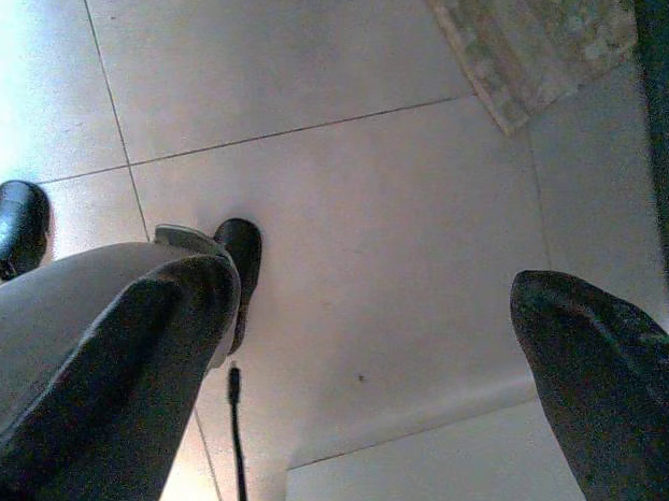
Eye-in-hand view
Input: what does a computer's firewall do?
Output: it filters network traffic to block connections that aren't allowed.
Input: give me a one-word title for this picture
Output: underfoot
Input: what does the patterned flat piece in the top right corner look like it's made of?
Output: maybe stone or worn wood
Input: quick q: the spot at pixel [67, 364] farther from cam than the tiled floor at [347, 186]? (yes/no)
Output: No.
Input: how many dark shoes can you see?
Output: there are two dark shoes in view.
